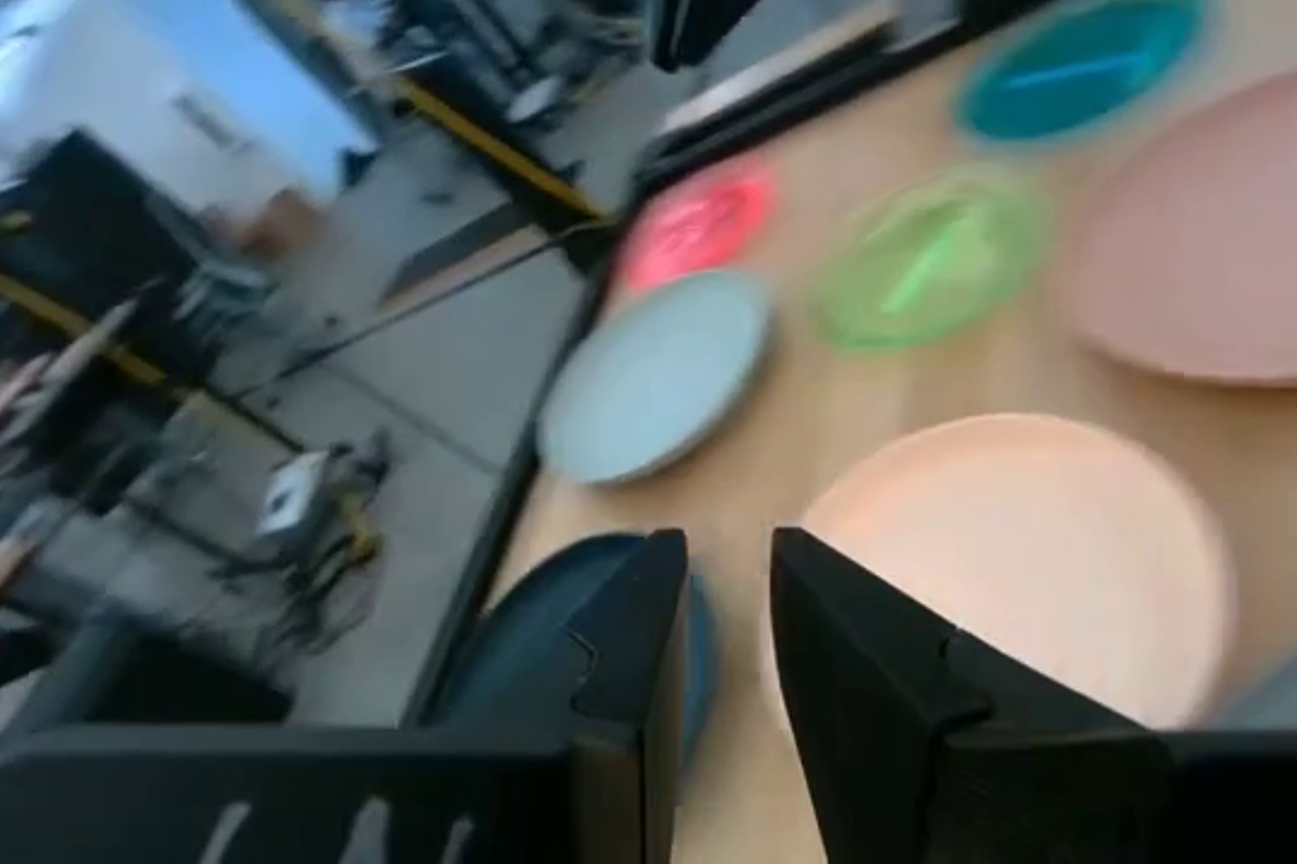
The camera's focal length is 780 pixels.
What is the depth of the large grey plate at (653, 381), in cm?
57.9
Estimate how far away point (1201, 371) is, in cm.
34.2
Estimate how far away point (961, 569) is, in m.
0.361
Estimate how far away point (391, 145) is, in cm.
522.1
